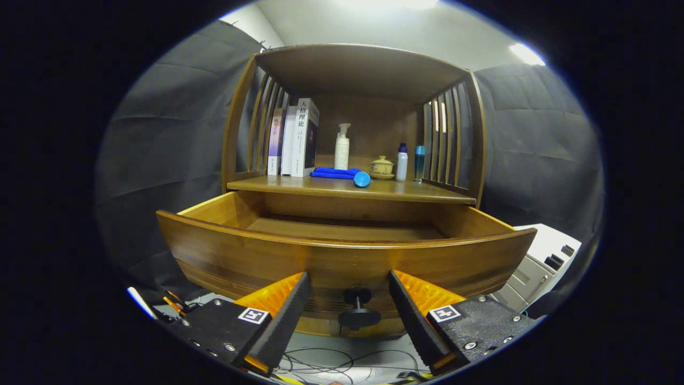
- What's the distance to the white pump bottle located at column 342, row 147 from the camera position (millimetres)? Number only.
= 520
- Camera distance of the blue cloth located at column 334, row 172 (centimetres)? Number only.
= 49.8
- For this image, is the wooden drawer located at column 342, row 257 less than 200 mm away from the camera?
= yes
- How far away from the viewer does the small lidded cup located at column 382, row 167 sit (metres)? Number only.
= 0.523
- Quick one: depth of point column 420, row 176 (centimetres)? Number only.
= 56.7
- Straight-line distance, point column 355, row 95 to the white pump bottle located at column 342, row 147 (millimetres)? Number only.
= 283
